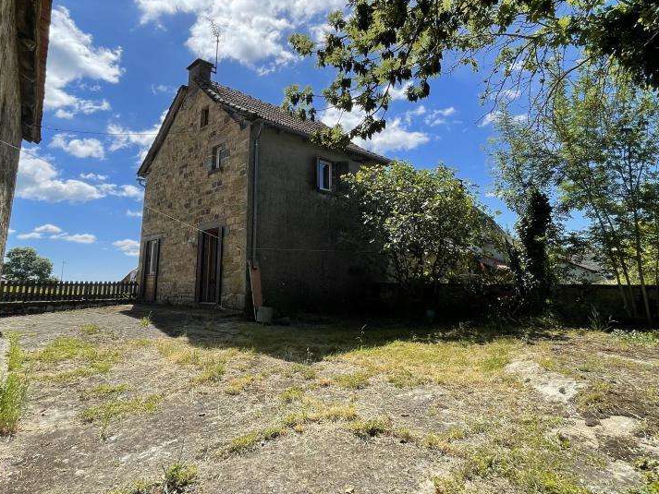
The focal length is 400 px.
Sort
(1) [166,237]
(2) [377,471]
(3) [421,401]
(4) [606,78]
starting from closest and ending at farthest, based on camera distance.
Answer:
(2) [377,471] → (3) [421,401] → (4) [606,78] → (1) [166,237]

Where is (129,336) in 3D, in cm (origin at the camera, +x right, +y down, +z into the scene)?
(-390, 169, 792)

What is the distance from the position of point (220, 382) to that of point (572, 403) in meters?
3.88

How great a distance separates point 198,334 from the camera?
8148mm

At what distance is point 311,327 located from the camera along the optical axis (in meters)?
9.83

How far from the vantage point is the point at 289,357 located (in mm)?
6508

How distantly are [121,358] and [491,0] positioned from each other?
6.76 m

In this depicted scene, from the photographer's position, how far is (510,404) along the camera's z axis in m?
4.47

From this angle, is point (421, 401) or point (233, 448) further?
point (421, 401)

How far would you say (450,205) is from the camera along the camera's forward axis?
1048cm

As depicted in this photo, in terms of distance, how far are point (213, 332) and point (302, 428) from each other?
16.7ft

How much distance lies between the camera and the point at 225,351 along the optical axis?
6.82m

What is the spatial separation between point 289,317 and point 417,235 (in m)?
3.91

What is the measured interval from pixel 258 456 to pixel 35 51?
18.9 feet

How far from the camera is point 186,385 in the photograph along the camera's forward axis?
5.05m

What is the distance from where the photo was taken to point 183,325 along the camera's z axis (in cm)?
911

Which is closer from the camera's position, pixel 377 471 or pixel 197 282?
pixel 377 471

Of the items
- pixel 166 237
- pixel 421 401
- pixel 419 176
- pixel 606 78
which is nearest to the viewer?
pixel 421 401

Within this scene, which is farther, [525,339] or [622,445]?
[525,339]

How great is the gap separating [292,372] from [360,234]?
22.1 ft

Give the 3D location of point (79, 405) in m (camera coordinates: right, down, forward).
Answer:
(-2.64, 1.64, 4.35)

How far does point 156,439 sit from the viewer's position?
360 centimetres

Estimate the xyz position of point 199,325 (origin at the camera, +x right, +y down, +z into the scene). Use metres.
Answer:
(-2.94, 1.69, 9.17)
